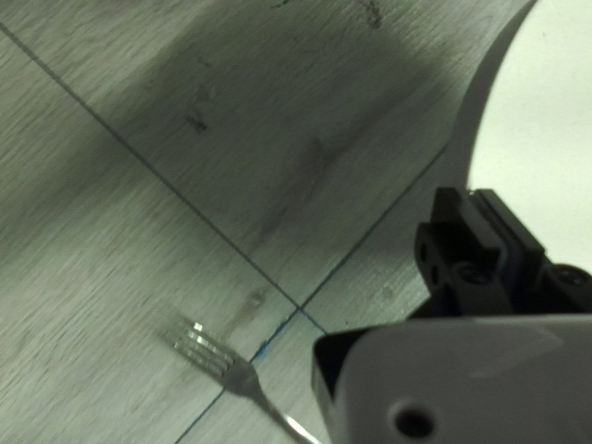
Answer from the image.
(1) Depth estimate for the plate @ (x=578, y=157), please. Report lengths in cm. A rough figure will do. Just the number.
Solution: 21
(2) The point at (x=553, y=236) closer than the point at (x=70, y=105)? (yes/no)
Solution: Yes.
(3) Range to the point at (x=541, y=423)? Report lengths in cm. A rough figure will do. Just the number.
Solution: 6
